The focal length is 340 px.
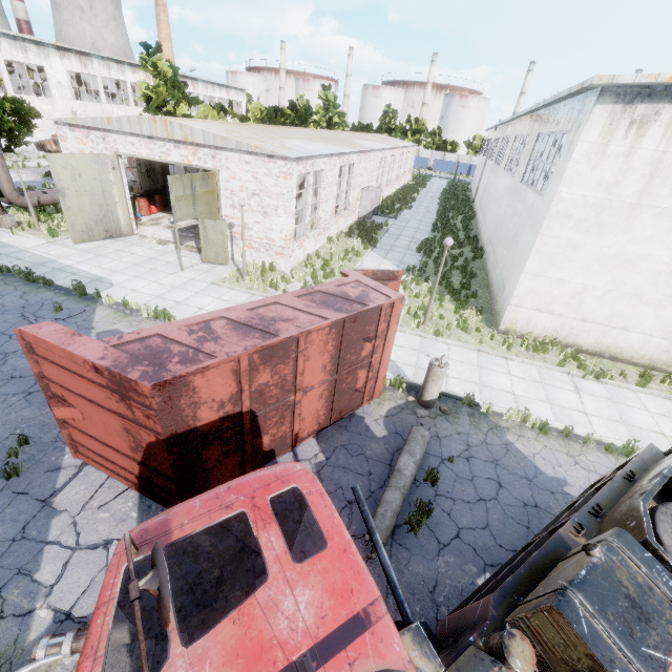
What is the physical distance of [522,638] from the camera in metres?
3.13

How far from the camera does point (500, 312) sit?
13688 millimetres

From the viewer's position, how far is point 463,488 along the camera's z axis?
7.25 meters

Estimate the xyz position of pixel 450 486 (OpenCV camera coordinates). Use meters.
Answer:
(2.49, 3.26, 7.27)

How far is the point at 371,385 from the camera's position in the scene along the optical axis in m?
8.84

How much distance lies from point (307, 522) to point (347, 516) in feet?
2.54

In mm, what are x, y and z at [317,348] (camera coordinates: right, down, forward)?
(-359, 236, 6562)

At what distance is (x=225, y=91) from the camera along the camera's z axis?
57.5m

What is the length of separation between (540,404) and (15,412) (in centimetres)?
1353

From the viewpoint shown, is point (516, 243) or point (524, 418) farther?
point (516, 243)

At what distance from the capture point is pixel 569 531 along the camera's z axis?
14.2ft

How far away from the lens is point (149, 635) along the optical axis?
4.04 metres

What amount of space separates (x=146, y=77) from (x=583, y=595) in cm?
5985

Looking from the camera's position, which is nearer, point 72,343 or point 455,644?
point 455,644

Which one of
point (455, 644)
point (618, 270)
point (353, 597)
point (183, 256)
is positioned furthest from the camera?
point (183, 256)

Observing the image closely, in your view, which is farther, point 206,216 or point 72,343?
point 206,216

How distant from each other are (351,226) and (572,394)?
17481 mm

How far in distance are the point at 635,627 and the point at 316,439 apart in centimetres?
591

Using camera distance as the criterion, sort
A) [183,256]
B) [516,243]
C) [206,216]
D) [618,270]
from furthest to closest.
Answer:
1. [183,256]
2. [206,216]
3. [516,243]
4. [618,270]

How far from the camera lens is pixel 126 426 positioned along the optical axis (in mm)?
5309

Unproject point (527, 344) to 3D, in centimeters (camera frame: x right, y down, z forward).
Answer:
(707, 33, 1240)

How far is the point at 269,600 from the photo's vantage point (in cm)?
262

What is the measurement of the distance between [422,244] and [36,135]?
131 feet
